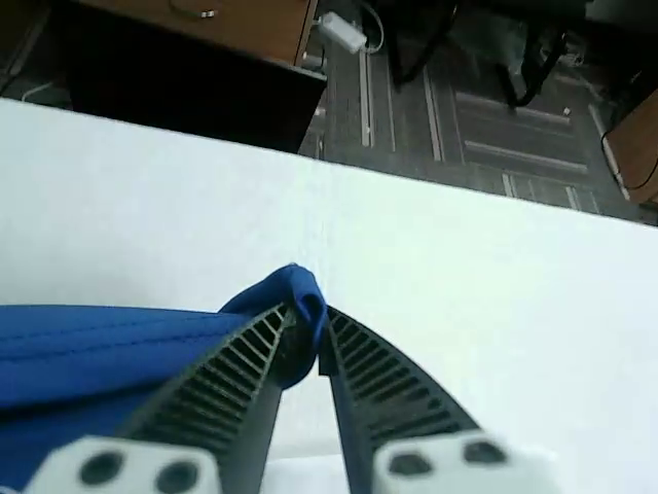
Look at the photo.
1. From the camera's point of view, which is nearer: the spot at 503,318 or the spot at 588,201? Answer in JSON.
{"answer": "spot at 503,318"}
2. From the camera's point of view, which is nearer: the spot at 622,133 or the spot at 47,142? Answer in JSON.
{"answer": "spot at 47,142"}
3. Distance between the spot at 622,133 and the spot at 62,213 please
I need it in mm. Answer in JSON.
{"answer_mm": 1808}
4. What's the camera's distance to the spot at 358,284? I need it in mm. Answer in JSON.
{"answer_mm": 320}
